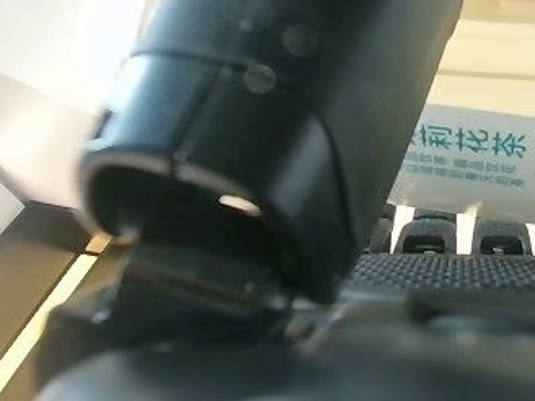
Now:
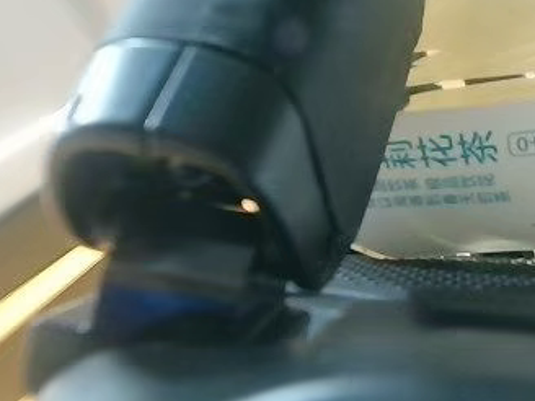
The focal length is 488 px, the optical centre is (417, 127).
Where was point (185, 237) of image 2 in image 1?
on the gripper
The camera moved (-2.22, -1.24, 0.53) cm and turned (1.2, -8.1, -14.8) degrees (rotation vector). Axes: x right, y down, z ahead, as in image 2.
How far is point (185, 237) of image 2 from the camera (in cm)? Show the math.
Match in image 1: it moves with the camera, so can't triangulate
Depth by eye ≈ 5.6 cm
